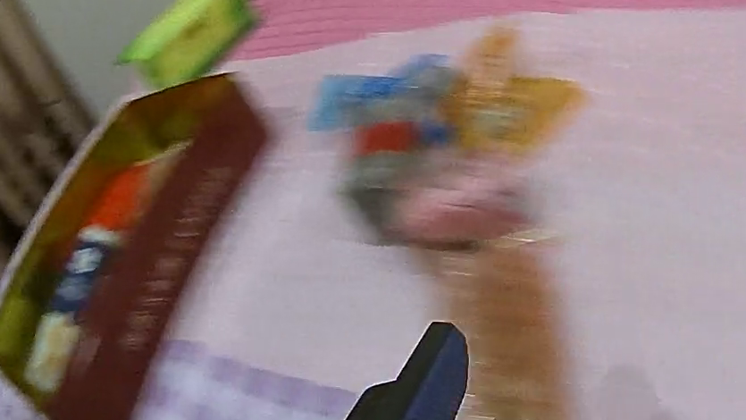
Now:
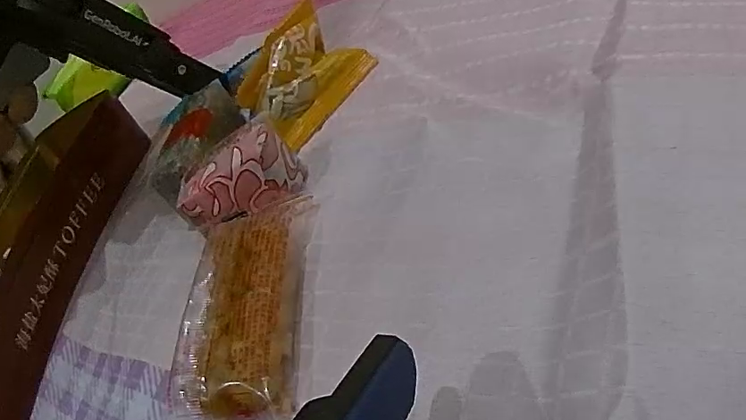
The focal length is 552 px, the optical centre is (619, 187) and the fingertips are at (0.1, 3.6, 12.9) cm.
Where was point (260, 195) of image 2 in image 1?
[495, 224]
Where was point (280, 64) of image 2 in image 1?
[486, 85]
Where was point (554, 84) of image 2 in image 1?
out of view
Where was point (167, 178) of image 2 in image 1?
[364, 192]
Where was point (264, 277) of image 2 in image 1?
[532, 313]
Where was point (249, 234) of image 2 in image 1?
[492, 265]
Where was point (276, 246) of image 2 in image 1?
[533, 281]
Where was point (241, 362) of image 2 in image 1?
[527, 400]
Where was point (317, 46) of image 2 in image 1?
[522, 69]
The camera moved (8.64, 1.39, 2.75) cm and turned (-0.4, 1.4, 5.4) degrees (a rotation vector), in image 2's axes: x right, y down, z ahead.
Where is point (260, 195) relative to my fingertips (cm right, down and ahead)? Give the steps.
Match in image 1: (495, 224)
Lens distortion: too large to triangulate
Depth by eye: about 17.6 cm
Right of the camera: about -13.6 cm
Down from the camera: about 0.3 cm
Offset = (right, down, depth) - fingertips = (-13.6, 0.3, 17.6) - (0.1, 3.6, 12.9) = (-13.7, -3.3, 4.7) cm
If I closed now, would that point be between the fingertips? no
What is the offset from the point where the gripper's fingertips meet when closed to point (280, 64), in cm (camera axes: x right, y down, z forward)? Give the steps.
Match in image 1: (486, 85)
Lens distortion: too large to triangulate
Depth by eye: about 21.1 cm
Right of the camera: about -15.3 cm
Down from the camera: about -5.5 cm
Offset = (right, down, depth) - fingertips = (-15.3, -5.5, 21.1) - (0.1, 3.6, 12.9) = (-15.4, -9.1, 8.2) cm
If I closed now, would that point be between the fingertips? no
